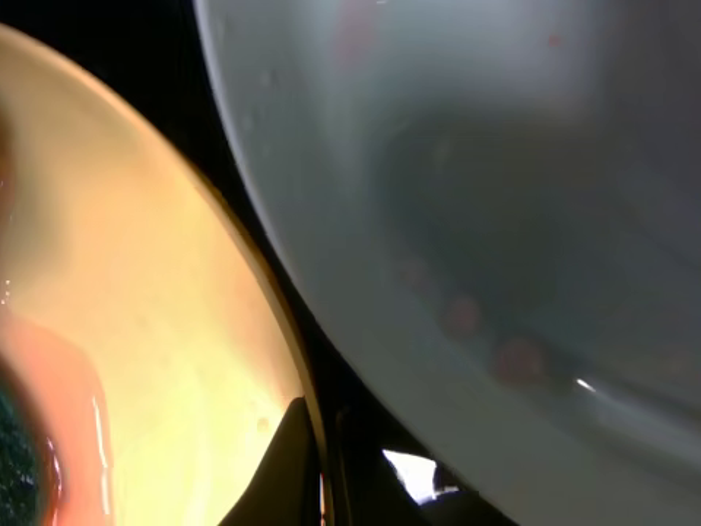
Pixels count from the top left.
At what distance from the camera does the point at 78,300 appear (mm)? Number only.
105
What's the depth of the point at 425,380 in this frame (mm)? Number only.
81
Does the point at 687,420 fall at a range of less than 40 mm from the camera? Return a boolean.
False
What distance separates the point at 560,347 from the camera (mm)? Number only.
80
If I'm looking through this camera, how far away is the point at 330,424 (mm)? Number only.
80
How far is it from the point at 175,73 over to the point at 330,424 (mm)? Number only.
71
